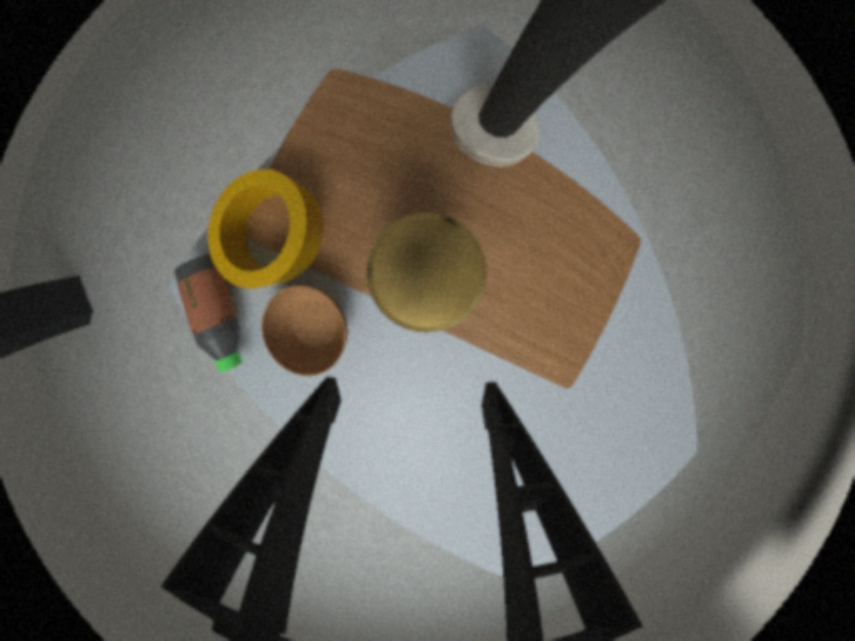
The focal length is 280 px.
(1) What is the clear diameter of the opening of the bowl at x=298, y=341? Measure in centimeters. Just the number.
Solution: 8.1
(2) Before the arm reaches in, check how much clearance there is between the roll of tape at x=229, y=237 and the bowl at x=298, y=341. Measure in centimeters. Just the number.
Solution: 0.9
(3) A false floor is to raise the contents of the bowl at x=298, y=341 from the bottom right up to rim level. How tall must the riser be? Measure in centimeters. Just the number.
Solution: 3.6
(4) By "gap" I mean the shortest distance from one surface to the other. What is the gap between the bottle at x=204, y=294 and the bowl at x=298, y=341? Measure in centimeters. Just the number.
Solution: 4.0
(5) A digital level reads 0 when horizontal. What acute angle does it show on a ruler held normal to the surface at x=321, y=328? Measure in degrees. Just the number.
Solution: 90
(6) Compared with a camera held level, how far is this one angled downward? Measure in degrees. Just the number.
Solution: 77
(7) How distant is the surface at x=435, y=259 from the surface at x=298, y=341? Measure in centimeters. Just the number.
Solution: 19.2
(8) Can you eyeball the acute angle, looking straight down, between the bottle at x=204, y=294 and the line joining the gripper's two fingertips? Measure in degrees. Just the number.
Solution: 73
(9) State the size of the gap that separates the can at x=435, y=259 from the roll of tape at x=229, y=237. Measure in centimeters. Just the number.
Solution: 6.7
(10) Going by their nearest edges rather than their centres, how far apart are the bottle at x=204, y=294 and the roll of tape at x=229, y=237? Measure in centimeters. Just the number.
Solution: 1.3
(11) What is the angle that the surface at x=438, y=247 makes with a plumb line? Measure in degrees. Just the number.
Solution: 90
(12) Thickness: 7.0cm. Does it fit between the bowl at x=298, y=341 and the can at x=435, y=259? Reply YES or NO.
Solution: NO
